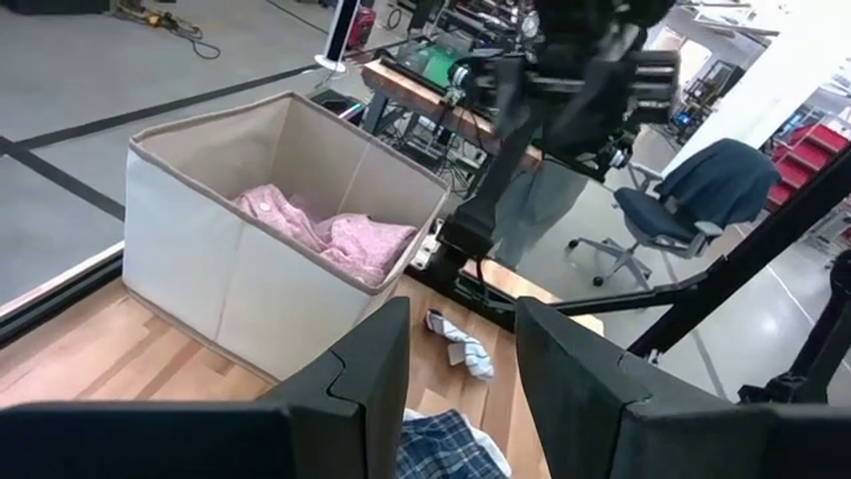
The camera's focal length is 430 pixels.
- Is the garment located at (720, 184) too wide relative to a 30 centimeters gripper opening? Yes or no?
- yes
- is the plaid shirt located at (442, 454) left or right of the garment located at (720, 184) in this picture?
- left
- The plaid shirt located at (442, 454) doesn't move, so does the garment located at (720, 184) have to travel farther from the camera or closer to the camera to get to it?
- closer
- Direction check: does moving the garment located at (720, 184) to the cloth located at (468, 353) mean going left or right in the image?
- left
